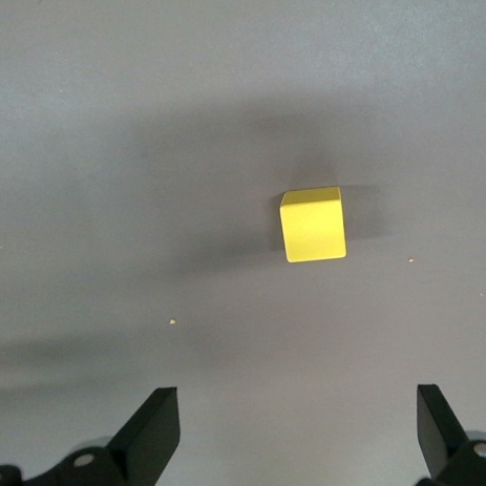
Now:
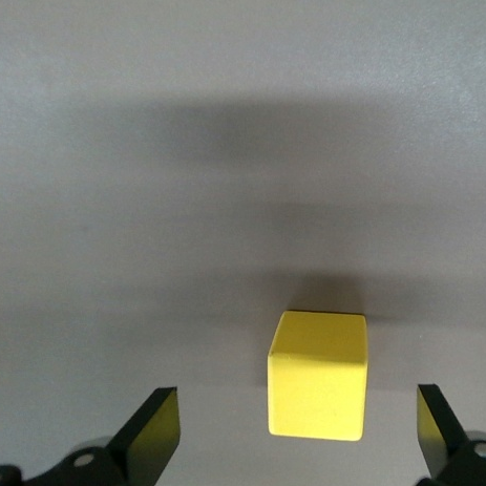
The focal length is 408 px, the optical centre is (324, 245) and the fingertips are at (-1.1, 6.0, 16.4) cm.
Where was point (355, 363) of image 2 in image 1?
[334, 199]
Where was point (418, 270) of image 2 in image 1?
[369, 150]
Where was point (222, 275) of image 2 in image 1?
[238, 172]
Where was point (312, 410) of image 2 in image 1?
[312, 240]
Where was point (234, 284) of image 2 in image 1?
[246, 177]
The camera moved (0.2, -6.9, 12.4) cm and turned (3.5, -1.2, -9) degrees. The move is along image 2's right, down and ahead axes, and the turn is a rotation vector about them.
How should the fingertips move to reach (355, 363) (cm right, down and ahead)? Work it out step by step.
In image 1: (334, 199)
Lens distortion: small
With the camera's turn undone = (334, 199) rotated by (-3.5, 1.2, 9) degrees = (348, 227)
Parallax in y = 227 - 363 = -136 px
Pixels from centre = 227 - 245 = -18 px
Depth = (focal length * move down - pixels from centre * move ahead) / parallax = (408 * (-6.9) - (-18) * 12.4) / (-136) = (-2815.2 - (-223.2)) / (-136) = -2592 / (-136) = 19.1 cm
Right of the camera = (x - centre x) * depth / focal length = (355 - 324) * 19.1 / 408 = 1.5 cm
Down from the camera = (y - centre y) * depth / focal length = (363 - 245) * 19.1 / 408 = 5.5 cm
From the fingertips = (right, down, depth) - fingertips = (1.5, 5.5, 19.1) - (-1.1, 6.0, 16.4) = (2.6, -0.5, 2.7) cm
Between the fingers? no
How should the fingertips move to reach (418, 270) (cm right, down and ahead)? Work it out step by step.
In image 1: (369, 150)
Lens distortion: small
With the camera's turn undone = (369, 150) rotated by (-3.5, 1.2, 9) degrees = (389, 184)
Parallax in y = 184 - 270 = -86 px
Pixels from centre = 184 - 245 = -61 px
Depth = (focal length * move down - pixels from centre * move ahead) / parallax = (408 * (-6.9) - (-61) * 12.4) / (-86) = (-2815.2 - (-756.4)) / (-86) = -2058.8 / (-86) = 23.9 cm
Right of the camera = (x - centre x) * depth / focal length = (418 - 324) * 23.9 / 408 = 5.5 cm
Down from the camera = (y - centre y) * depth / focal length = (270 - 245) * 23.9 / 408 = 1.5 cm
From the fingertips = (right, down, depth) - fingertips = (5.5, 1.5, 23.9) - (-1.1, 6.0, 16.4) = (6.6, -4.5, 7.5) cm
Between the fingers? no
